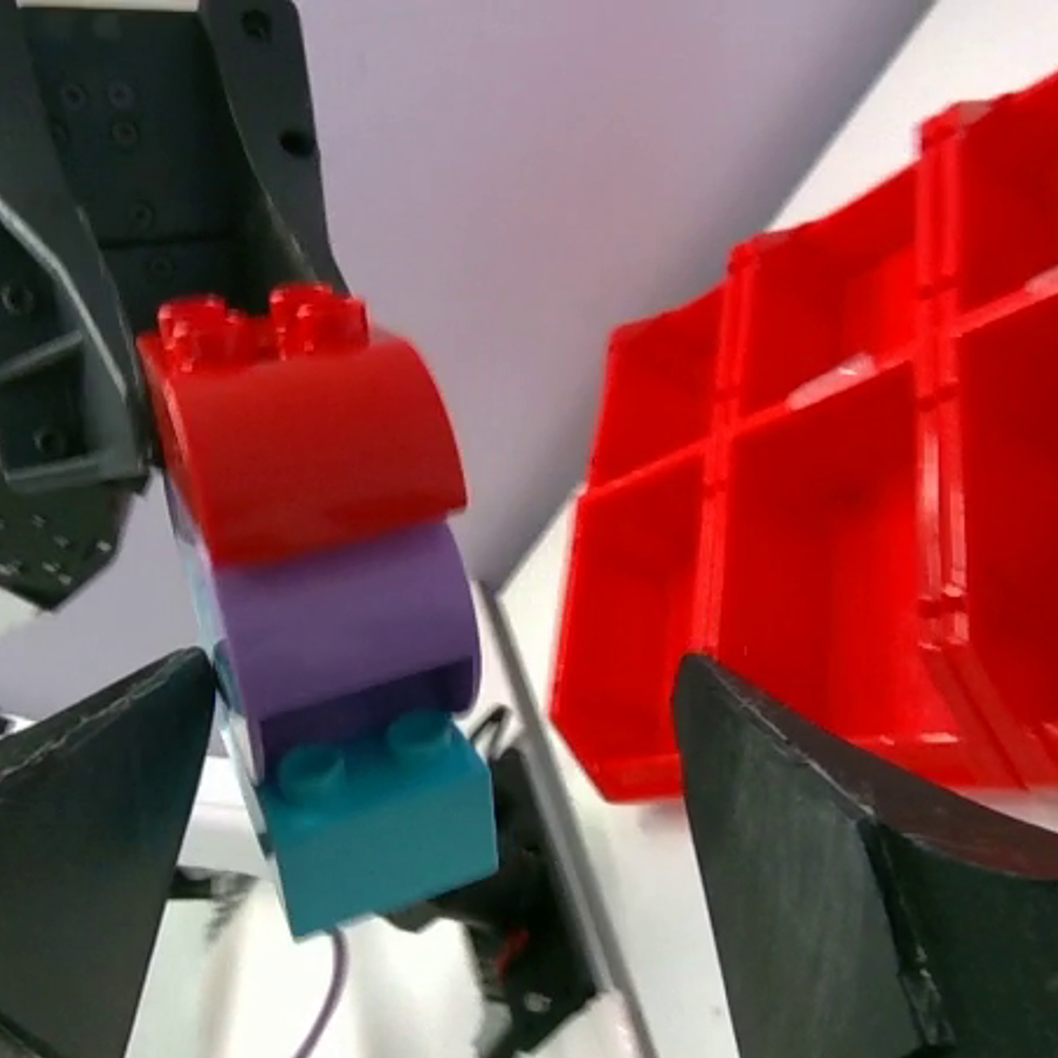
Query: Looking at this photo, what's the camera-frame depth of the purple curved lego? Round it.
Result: 0.11 m
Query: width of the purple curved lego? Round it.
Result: 0.03 m
